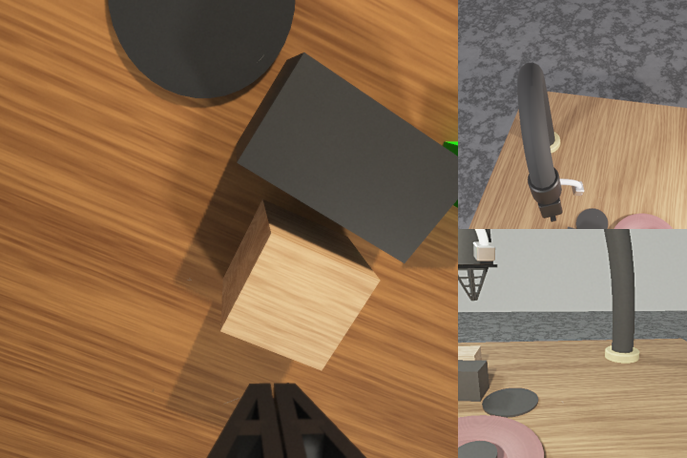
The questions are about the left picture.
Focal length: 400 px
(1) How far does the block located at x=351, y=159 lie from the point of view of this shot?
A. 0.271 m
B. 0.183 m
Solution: B
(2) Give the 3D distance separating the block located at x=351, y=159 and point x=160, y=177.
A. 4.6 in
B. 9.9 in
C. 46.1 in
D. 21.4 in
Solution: A
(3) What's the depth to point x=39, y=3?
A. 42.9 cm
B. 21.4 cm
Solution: B
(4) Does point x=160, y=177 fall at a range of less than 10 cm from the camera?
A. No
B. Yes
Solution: A
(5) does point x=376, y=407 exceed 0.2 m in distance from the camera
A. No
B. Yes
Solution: B
